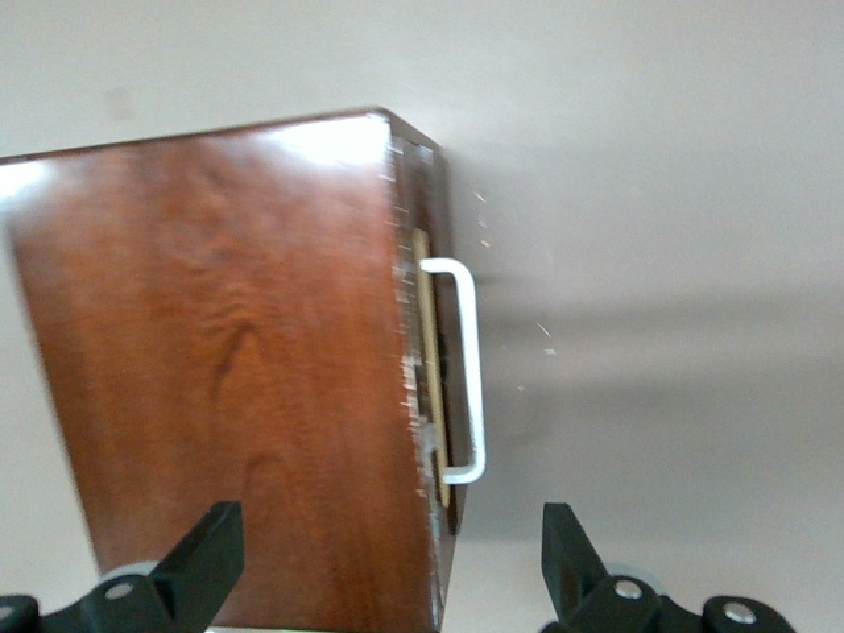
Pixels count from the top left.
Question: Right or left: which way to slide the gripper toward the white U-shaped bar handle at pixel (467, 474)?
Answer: Looks like right.

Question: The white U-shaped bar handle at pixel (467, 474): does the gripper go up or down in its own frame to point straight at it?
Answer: The gripper should go down.

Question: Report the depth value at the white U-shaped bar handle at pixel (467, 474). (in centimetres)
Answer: Close to 37.3 centimetres.

